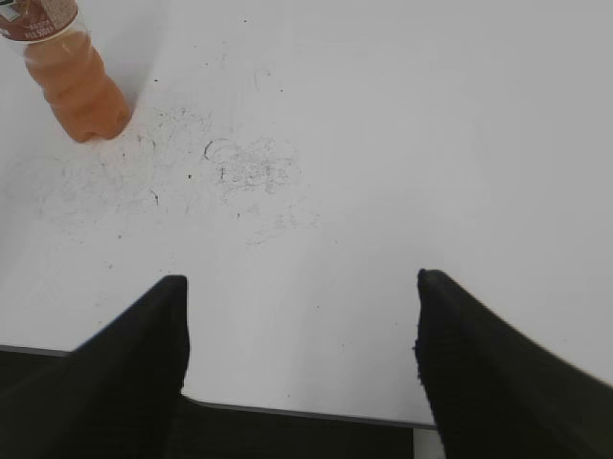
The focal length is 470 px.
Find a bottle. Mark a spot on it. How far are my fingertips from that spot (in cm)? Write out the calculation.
Where the fingertips would meet: at (304, 309), depth ≈ 12.1 cm
Bottle: at (45, 29), depth ≈ 33.5 cm
Ahead = object depth − fingertip depth = 33.5 − 12.1 = 21.4 cm
Right of the fingertips ≈ -18.5 cm
Down from the fingertips ≈ -15.5 cm
Distance = √(ahead² + right² + down²) = √(21.4² + (-18.5)² + (-15.5)²) = 32.3 cm
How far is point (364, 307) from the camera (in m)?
0.343
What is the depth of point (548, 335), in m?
0.328
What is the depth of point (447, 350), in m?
0.097
